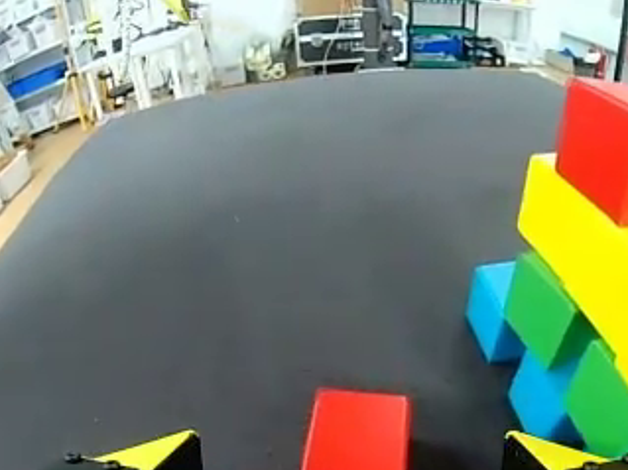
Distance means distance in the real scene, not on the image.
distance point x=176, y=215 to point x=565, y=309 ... 0.25 m
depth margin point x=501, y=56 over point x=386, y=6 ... 1.64 m
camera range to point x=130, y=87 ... 2.99 m
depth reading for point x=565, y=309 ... 0.10 m
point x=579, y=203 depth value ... 0.09 m
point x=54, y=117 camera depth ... 3.58 m
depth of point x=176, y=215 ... 0.29 m
